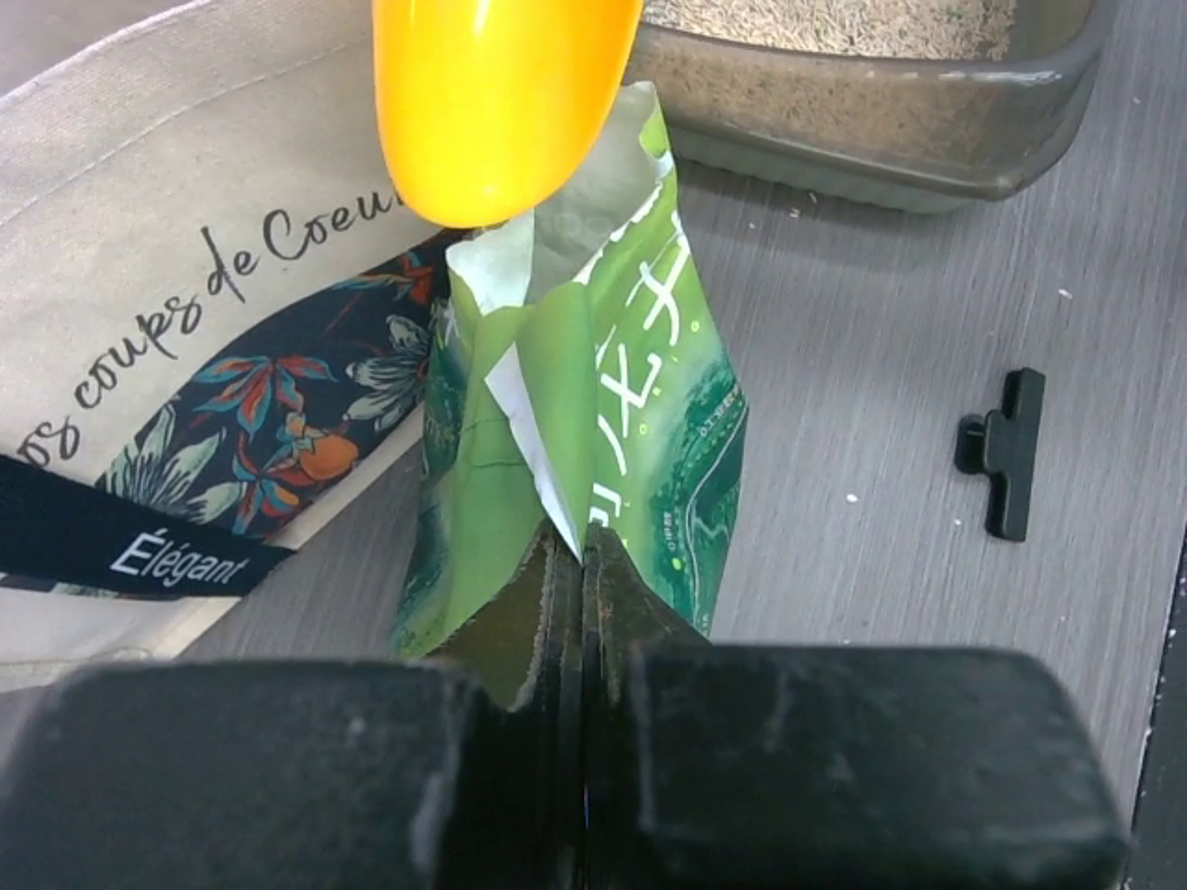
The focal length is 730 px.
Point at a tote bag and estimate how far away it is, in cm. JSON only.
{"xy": [219, 277], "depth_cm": 24.5}
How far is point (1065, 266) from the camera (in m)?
0.44
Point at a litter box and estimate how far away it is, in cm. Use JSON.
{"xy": [904, 134], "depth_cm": 36.1}
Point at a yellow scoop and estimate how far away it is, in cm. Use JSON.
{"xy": [496, 91], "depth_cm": 15.1}
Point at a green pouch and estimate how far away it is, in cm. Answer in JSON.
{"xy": [587, 403], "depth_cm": 15.0}
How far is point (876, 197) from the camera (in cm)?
41.9
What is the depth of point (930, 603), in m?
0.41
